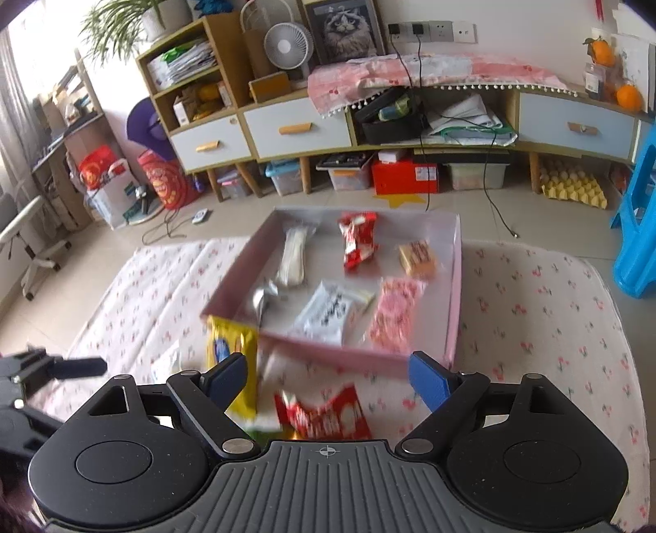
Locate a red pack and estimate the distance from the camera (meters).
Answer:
(323, 414), 0.221 meters

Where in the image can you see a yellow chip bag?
[228,349]

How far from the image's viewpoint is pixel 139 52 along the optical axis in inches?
33.94

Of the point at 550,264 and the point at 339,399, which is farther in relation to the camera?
the point at 550,264

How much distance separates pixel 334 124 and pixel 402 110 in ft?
0.764

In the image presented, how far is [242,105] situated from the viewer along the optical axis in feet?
3.092

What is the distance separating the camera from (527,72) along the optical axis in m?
0.608

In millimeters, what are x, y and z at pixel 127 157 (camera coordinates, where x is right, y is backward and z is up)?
(-1293, -1534, 808)

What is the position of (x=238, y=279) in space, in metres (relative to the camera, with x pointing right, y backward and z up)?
(-0.109, -0.358, 0.004)

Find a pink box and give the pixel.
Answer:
(453, 310)

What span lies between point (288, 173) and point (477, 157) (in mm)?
699

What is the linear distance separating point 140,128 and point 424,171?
1.225 metres

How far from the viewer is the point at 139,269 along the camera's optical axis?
488 mm

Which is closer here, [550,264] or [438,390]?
[438,390]

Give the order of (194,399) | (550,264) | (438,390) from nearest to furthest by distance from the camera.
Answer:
(194,399)
(438,390)
(550,264)

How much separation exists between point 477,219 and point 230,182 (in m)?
0.997

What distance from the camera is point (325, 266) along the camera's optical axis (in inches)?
15.04

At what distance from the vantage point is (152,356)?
34.0 centimetres

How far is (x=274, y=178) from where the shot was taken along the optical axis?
45.65 inches

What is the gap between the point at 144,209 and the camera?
4.786 ft
